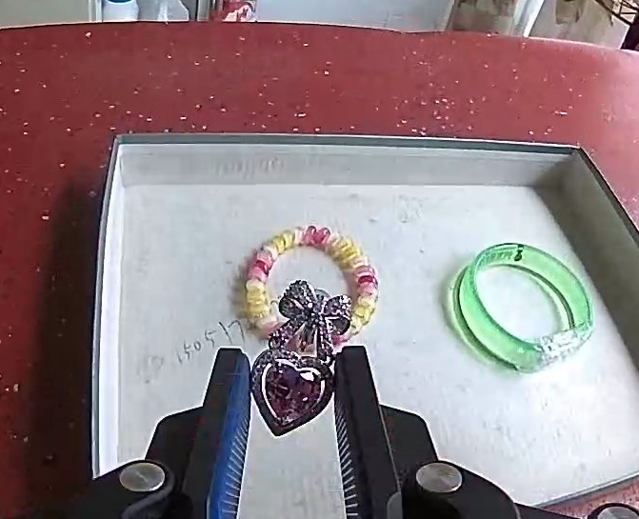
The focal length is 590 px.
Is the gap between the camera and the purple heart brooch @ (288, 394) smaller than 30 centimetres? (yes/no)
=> yes
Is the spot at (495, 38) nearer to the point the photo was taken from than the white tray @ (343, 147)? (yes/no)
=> no
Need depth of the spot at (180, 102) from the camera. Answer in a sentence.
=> The estimated depth of the spot at (180, 102) from the camera is 37.5 centimetres.
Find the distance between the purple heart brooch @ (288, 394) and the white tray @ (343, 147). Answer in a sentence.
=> The distance from the purple heart brooch @ (288, 394) to the white tray @ (343, 147) is 21.5 centimetres.
